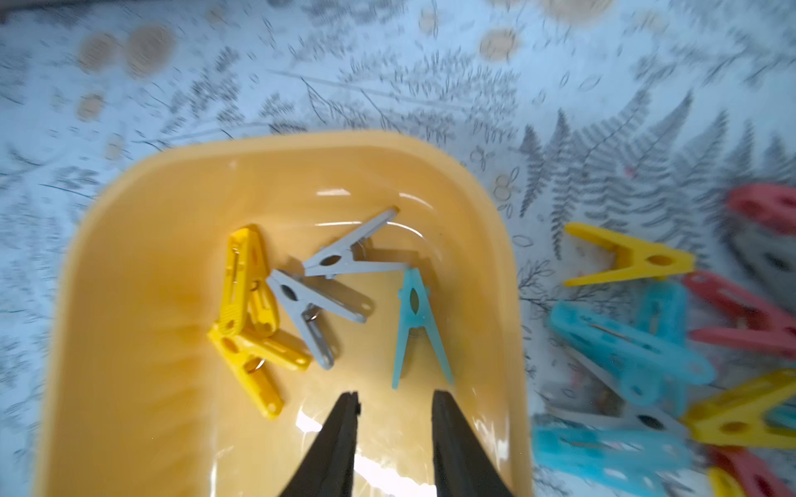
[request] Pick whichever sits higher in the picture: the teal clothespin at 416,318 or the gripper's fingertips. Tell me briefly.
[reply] In the picture, the teal clothespin at 416,318 appears higher than the gripper's fingertips.
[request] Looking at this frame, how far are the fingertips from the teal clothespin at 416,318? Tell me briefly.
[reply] I estimate 5.3cm.
